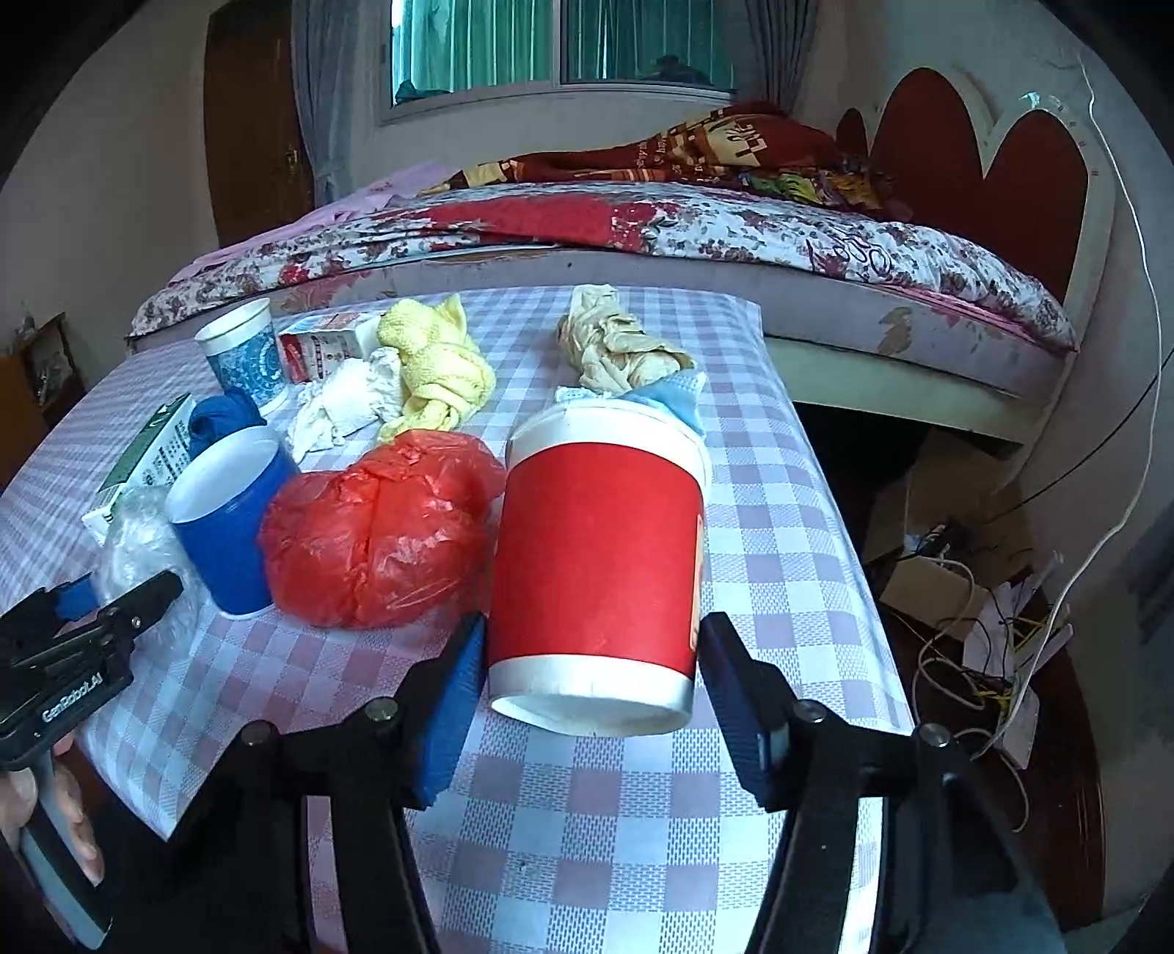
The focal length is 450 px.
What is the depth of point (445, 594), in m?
0.144
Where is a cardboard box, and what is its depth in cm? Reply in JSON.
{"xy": [328, 336], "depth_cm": 27.6}
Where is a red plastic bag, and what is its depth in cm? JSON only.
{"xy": [368, 544], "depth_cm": 12.8}
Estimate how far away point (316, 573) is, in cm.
12.4
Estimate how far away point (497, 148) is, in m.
1.427
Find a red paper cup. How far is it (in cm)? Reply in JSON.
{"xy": [601, 544], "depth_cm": 10.4}
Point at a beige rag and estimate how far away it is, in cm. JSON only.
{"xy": [605, 343], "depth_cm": 24.8}
